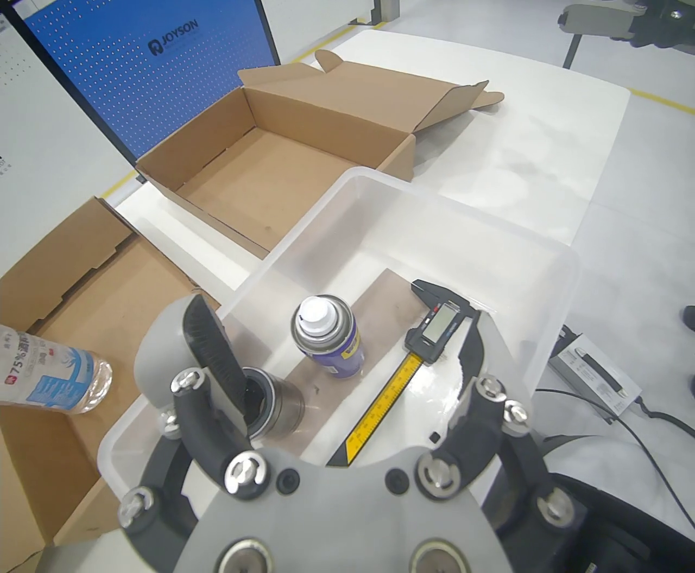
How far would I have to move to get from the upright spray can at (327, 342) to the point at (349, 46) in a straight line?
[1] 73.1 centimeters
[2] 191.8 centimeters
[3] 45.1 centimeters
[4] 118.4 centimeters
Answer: 1
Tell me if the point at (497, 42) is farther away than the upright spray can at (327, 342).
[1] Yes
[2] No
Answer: 1
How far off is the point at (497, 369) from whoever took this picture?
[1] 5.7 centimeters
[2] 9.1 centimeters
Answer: 2
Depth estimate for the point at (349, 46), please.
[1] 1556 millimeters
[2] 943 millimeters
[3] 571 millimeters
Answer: 3
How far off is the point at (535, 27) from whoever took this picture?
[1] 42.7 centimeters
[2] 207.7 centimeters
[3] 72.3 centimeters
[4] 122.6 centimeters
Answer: 2
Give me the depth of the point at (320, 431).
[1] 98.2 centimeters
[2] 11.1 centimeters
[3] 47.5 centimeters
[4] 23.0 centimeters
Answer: 4
